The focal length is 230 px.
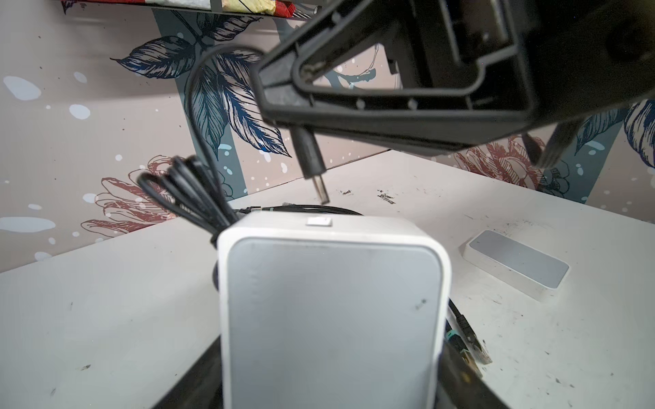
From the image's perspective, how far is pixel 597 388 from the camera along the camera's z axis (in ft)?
0.67

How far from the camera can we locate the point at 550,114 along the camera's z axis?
6.2 cm

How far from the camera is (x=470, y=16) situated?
0.07 m

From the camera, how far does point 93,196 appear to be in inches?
16.75

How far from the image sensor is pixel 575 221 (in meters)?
0.41

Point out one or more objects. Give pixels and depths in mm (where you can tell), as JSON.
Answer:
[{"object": "white switch", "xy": [333, 301]}, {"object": "black plug", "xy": [309, 156], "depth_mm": 75}, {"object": "desk", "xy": [106, 301], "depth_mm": 302}]

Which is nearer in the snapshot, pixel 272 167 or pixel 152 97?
pixel 152 97

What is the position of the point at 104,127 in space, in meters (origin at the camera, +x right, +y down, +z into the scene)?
(-0.395, -0.119, 0.409)

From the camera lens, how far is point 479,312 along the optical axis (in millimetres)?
271

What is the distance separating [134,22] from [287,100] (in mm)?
518

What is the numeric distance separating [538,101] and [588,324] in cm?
33.6

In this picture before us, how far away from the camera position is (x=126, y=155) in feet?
1.44

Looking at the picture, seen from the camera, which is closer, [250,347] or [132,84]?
[250,347]

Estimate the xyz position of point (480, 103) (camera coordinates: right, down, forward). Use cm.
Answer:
(4.4, -2.6, 6.6)

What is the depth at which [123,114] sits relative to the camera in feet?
1.37

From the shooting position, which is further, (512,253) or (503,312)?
(512,253)

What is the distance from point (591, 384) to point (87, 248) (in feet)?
2.24

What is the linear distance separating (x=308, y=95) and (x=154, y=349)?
12.16 inches
